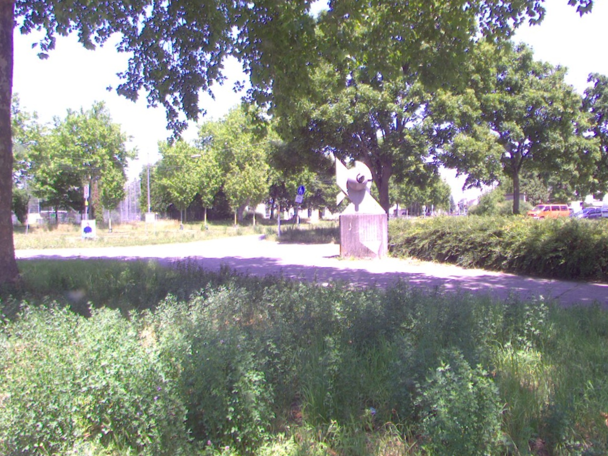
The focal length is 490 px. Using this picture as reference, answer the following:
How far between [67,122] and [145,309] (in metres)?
56.6

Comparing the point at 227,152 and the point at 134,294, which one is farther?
the point at 227,152

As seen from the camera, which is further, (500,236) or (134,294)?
(500,236)

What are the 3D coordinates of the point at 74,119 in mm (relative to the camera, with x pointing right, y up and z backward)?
(-24204, 11018, -52840)

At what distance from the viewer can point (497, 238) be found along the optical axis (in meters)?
12.3

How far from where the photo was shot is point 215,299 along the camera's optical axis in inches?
280

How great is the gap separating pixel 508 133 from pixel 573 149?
4.48m

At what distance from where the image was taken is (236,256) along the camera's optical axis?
18682mm

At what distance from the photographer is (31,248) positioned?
23677 mm

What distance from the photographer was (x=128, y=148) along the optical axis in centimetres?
5611

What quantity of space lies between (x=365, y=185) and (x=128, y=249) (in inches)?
498

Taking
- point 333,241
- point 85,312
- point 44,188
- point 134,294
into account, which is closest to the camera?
point 85,312

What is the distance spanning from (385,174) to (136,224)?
134ft

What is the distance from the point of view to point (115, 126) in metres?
54.4

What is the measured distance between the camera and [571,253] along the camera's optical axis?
33.4ft

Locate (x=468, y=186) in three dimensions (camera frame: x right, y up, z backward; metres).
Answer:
(10.87, 2.63, -31.91)

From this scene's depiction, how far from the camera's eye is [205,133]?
69378 millimetres

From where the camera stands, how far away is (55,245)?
79.4 ft

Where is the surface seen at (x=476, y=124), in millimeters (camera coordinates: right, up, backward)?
(8816, 5059, -24590)

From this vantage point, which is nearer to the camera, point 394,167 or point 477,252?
point 477,252

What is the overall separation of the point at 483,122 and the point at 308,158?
366 inches

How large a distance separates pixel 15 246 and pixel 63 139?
2000 inches

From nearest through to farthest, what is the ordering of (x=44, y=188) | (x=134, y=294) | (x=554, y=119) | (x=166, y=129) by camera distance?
(x=134, y=294)
(x=166, y=129)
(x=554, y=119)
(x=44, y=188)
